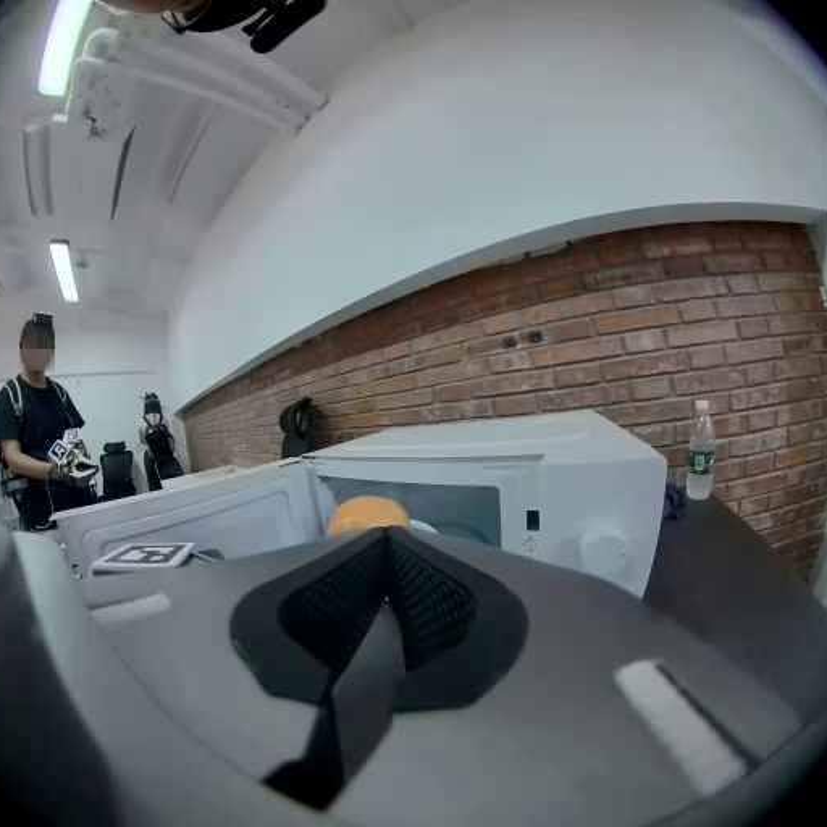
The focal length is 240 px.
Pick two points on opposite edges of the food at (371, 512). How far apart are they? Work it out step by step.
Real size ≈ 8.2 cm
Endpoints: (331, 517), (404, 509)
Apparent size = √((404 − 331)² + (517 − 509)²) = 73 px
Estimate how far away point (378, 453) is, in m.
0.305
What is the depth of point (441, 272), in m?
0.615
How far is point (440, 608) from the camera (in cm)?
6.4
